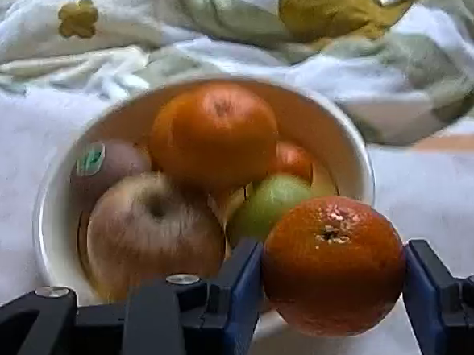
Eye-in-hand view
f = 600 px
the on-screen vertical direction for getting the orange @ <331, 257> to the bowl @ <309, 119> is up
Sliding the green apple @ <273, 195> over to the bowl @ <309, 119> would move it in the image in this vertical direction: up.
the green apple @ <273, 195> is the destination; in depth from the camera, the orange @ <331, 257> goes farther
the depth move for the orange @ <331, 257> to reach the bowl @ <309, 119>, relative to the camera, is farther
